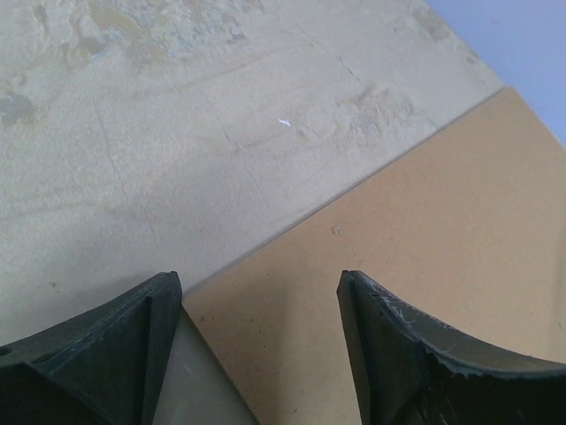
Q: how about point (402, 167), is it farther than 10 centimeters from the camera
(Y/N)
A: Y.
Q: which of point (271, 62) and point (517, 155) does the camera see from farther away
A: point (517, 155)
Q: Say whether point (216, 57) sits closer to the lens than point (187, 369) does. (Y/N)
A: N.
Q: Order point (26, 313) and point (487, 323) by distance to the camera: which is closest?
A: point (26, 313)
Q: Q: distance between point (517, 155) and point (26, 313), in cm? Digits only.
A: 37.2
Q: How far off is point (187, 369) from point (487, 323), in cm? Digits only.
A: 17.7
